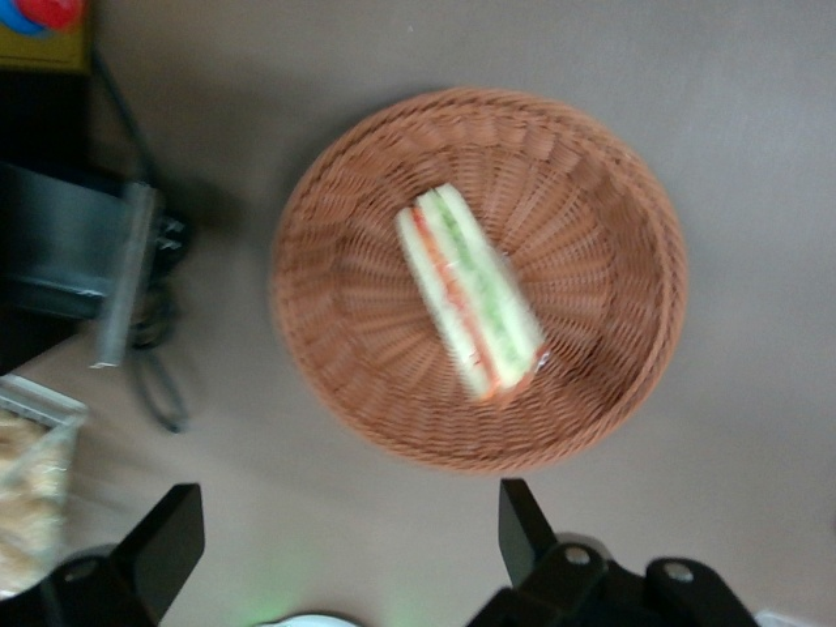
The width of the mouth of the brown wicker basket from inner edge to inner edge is 27.4 cm.
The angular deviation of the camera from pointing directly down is 24 degrees.
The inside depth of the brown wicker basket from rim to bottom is 4.0 cm.
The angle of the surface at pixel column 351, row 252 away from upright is 87 degrees.
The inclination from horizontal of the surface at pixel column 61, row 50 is 82 degrees.
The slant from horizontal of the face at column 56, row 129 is 87 degrees.
